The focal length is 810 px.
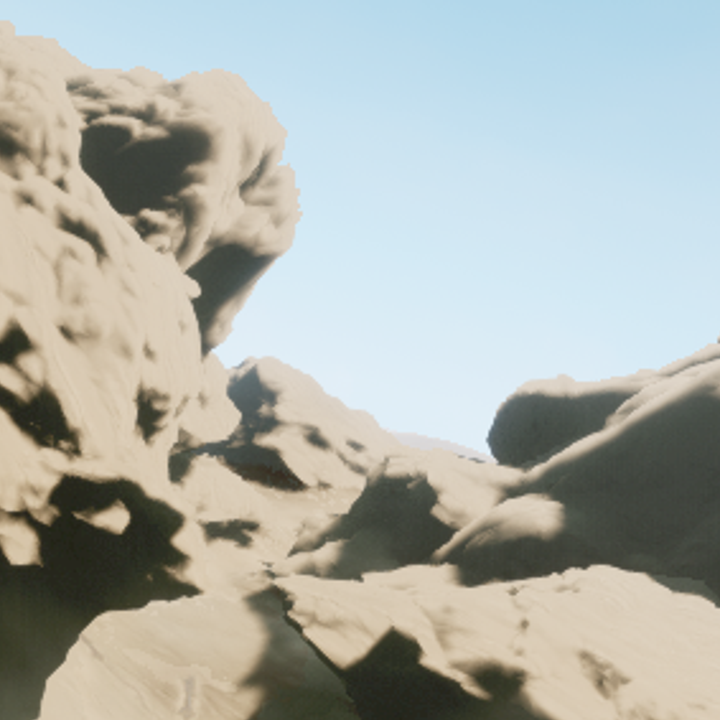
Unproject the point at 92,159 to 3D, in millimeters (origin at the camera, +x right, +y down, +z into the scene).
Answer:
(-21469, -15442, 66757)

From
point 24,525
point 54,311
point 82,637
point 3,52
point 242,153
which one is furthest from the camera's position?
point 242,153

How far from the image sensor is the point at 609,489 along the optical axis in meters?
78.6

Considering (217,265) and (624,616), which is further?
(217,265)

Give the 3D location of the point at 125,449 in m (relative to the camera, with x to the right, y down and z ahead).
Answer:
(-12.91, 4.90, 43.35)

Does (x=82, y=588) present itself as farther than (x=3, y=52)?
No

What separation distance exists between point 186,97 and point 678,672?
58436 millimetres

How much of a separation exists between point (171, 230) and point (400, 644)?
3867cm

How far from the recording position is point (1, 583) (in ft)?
128

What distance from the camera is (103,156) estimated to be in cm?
6695

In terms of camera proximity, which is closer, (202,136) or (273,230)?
(202,136)

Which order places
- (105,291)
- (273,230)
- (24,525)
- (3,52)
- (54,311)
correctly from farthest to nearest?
1. (273,230)
2. (3,52)
3. (105,291)
4. (54,311)
5. (24,525)

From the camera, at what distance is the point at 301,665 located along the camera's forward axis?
70.5 m

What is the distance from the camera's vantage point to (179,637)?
70278mm

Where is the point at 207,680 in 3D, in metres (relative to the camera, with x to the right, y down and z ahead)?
(-13.20, 27.58, 65.56)

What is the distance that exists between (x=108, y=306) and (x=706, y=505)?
52722 mm

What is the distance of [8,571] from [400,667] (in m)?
23.2

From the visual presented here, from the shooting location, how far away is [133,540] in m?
40.6

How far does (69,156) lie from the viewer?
55.3 meters

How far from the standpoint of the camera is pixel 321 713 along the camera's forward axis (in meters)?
64.0

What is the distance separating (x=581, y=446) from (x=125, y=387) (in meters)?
50.8

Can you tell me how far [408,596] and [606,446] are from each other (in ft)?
102

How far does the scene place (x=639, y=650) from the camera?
47995mm
